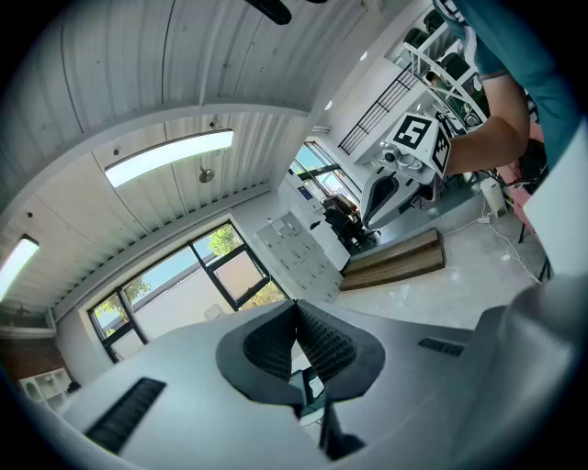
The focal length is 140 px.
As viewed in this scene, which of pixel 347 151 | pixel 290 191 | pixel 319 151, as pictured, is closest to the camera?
pixel 290 191

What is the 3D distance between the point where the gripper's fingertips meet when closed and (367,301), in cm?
251.0

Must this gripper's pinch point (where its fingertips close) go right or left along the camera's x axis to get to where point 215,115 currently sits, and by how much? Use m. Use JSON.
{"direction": "left", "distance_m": 1.000}

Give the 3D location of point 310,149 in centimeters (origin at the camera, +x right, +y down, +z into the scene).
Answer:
(82.4, -431.3, 657.7)

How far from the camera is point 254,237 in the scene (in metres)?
2.671

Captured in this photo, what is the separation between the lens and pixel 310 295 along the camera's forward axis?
2546 millimetres

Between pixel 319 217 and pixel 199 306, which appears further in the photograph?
pixel 319 217

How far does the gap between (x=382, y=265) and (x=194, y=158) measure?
3.677 metres

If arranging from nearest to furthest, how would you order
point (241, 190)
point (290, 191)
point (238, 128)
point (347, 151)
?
point (238, 128), point (241, 190), point (290, 191), point (347, 151)

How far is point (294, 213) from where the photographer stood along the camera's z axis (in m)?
3.837

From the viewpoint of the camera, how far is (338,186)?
249.52 inches

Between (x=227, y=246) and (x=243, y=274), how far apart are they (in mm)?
750

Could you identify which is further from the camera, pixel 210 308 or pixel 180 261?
pixel 180 261

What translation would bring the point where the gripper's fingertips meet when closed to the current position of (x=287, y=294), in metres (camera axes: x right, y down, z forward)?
(-0.176, 1.425, 3.003)

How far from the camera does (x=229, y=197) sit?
9.930 ft

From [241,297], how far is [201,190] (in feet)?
7.645

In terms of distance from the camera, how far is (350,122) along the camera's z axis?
21.576 feet

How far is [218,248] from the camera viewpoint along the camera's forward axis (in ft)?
9.631

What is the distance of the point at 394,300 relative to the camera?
1.607 meters

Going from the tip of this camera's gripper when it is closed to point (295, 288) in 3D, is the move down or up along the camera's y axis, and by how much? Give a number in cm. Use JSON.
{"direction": "down", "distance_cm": 106.9}

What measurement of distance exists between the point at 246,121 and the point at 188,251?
280.1 centimetres

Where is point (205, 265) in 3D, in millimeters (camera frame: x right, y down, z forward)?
(-1888, 723, 2618)

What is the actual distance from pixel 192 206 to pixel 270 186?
81.51 inches

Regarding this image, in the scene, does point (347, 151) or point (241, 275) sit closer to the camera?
point (241, 275)

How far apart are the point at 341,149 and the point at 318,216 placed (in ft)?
20.944

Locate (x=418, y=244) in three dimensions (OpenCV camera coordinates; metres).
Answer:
(2.056, 0.213, 1.845)

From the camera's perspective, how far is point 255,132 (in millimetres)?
2048
